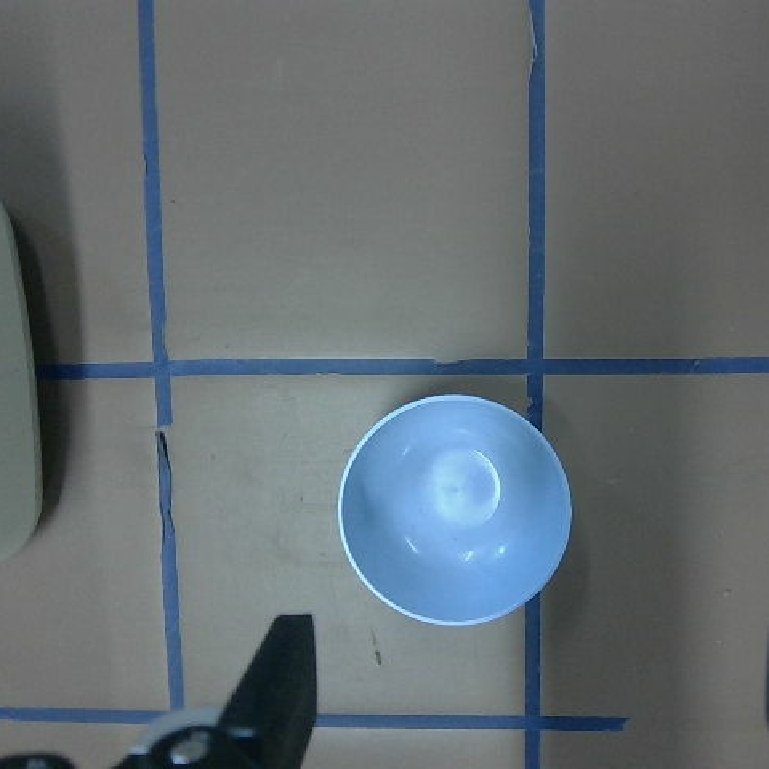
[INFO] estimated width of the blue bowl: 14.1 centimetres
